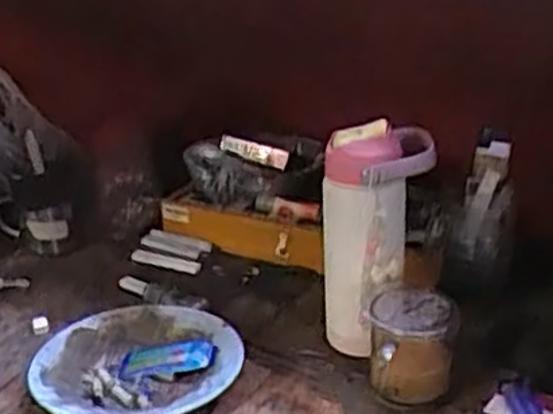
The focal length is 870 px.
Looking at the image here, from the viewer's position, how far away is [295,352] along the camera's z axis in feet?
2.890

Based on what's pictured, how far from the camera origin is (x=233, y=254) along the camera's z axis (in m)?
1.077

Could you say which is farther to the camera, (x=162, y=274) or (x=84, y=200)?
(x=84, y=200)

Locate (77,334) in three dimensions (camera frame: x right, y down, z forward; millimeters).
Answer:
(-202, 129, 872)

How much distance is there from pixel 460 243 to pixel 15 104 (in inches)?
26.75

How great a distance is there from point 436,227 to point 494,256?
0.245 ft

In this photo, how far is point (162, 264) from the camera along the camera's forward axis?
3.541 feet

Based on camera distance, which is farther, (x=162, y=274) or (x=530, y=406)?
(x=162, y=274)

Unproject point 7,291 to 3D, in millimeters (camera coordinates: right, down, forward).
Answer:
(-320, 100, 1022)

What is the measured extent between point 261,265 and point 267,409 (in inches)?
10.45

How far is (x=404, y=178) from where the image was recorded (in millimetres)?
781

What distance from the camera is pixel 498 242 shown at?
918mm

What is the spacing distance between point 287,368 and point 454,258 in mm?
225

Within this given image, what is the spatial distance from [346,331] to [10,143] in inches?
22.95

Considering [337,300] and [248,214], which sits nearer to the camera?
[337,300]

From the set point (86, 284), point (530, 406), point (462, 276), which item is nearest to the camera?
point (530, 406)

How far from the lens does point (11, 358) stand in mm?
886

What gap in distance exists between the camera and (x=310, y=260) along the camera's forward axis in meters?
1.028

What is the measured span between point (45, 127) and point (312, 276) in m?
0.480

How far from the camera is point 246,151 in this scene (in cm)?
112.4

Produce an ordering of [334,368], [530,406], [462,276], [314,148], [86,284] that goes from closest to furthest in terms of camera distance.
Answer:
[530,406], [334,368], [462,276], [86,284], [314,148]

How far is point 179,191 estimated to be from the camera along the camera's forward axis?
1.139 meters

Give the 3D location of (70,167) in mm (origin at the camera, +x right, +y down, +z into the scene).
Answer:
(-287, -56, 1207)
